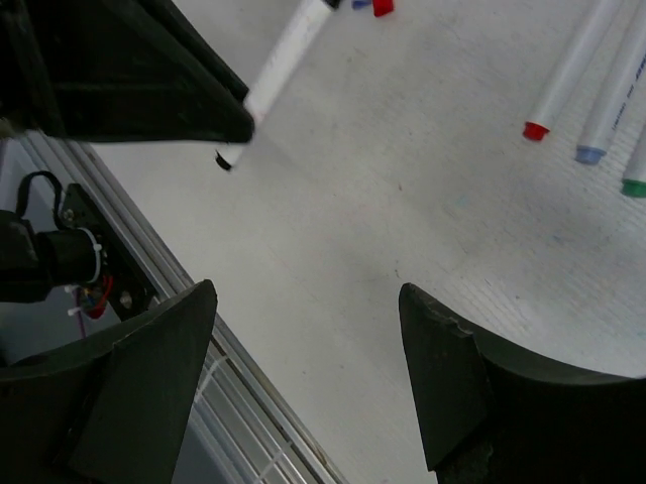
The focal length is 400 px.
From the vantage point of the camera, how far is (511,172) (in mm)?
221

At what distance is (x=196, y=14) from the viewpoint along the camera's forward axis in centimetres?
34.5

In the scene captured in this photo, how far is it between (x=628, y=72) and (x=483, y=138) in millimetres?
69

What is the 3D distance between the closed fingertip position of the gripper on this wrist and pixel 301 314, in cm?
17.0

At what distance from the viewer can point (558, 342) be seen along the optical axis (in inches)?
8.52

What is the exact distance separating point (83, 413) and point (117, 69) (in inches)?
5.64

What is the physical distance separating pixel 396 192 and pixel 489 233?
2.51 inches

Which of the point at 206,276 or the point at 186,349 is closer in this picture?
the point at 186,349

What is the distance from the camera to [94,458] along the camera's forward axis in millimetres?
74

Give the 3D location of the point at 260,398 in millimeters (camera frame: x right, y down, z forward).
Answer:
(-56, 136, 354)

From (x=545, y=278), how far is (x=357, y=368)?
142mm

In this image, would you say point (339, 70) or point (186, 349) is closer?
point (186, 349)

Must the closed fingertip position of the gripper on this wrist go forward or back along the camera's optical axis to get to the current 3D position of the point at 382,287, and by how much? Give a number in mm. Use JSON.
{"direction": "forward", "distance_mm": 124}

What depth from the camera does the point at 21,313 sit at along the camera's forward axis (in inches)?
25.17

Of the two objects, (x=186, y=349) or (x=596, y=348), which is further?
(x=596, y=348)

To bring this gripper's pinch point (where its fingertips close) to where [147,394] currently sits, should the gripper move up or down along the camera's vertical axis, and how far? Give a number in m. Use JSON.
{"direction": "down", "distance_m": 0.019}

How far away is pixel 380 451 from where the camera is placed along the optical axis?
0.29 metres

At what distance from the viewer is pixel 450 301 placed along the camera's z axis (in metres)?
0.25

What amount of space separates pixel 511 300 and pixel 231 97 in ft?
0.61

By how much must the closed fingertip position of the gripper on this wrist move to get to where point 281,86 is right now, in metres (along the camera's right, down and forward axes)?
(-0.012, -0.087, 0.023)

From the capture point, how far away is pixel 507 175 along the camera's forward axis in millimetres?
222

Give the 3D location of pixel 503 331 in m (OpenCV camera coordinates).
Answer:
(0.106, 0.049, 0.232)

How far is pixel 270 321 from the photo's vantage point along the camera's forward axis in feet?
1.10

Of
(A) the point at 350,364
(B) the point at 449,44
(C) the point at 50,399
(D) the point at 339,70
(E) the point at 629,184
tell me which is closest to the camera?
(C) the point at 50,399

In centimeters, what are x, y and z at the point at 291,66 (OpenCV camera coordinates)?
(-1.4, -7.7, 16.7)

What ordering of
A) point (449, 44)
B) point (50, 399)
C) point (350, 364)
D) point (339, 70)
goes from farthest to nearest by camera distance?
1. point (350, 364)
2. point (339, 70)
3. point (449, 44)
4. point (50, 399)

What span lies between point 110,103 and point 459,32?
7.53 inches
